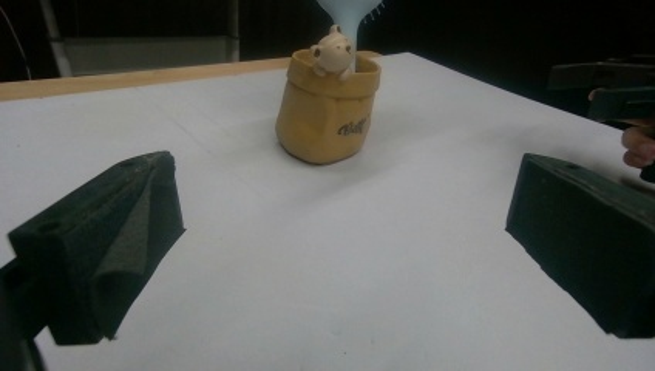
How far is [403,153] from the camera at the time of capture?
0.325 metres

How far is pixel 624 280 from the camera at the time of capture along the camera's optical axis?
0.206ft

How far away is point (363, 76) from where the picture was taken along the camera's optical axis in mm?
252

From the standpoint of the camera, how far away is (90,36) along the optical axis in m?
1.333

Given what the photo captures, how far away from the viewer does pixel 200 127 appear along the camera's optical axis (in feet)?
0.992

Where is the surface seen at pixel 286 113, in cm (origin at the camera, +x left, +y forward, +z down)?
(3.4, 27.2, -6.0)

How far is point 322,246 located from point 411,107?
0.947 ft

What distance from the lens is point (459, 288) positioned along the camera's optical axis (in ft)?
0.647

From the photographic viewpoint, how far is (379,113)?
1.309 ft

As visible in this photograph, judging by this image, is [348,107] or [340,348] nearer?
[340,348]

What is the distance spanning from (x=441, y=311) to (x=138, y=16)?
1697 mm

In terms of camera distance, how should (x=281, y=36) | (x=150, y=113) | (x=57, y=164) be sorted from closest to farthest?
(x=57, y=164) → (x=150, y=113) → (x=281, y=36)

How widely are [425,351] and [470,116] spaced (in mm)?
360

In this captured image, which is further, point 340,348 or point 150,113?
point 150,113

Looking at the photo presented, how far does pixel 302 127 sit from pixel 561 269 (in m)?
0.215

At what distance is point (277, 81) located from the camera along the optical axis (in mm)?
436

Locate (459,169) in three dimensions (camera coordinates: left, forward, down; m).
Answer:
(-0.125, 0.318, -0.017)

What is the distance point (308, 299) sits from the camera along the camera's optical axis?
0.573 feet

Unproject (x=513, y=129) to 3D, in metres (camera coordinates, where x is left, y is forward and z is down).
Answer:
(-0.239, 0.428, -0.075)

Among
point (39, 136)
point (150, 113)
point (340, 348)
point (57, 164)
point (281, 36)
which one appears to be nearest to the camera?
point (340, 348)

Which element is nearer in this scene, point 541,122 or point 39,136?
point 39,136

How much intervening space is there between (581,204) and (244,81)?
0.405 m

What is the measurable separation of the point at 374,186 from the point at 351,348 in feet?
0.459
